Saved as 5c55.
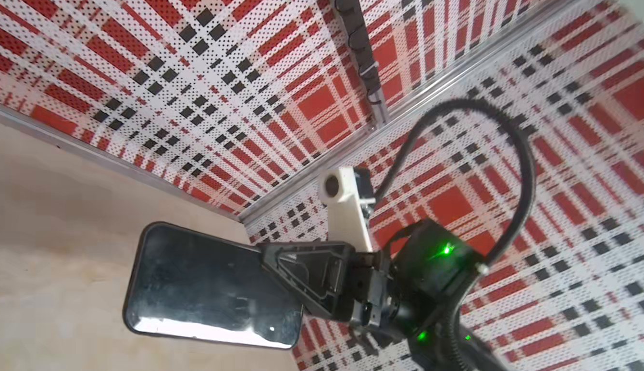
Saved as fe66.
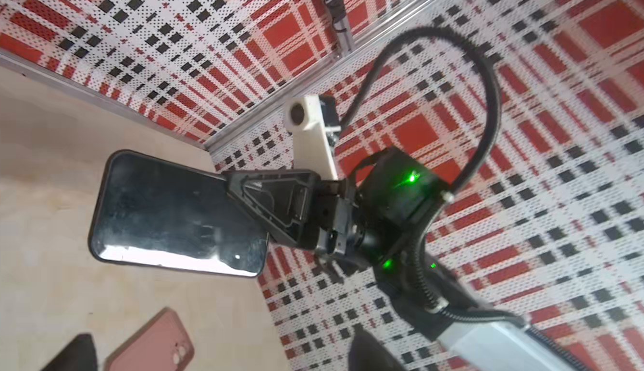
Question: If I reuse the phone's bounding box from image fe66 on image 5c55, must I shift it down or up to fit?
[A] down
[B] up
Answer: A

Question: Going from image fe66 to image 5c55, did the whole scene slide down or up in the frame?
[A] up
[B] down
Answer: B

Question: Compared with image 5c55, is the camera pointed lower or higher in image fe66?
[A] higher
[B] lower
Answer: B

